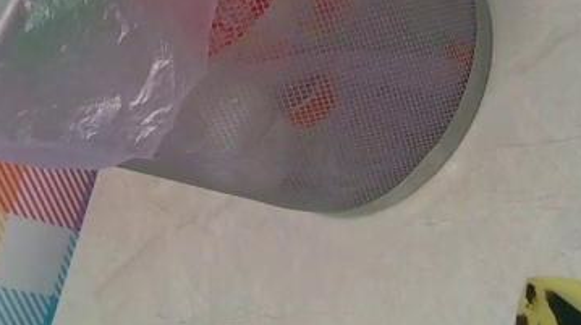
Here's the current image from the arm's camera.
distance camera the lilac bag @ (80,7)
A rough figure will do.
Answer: 24 cm
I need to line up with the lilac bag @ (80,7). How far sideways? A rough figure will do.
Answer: Left by 5 cm
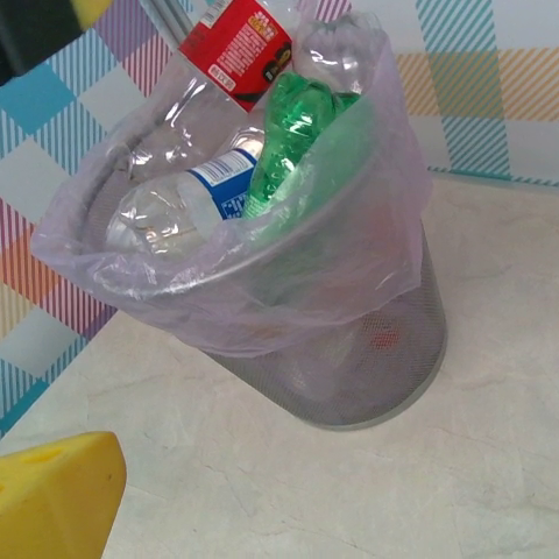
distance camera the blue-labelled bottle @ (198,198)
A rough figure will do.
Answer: 28 cm
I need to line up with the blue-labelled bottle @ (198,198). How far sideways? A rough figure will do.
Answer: Left by 9 cm
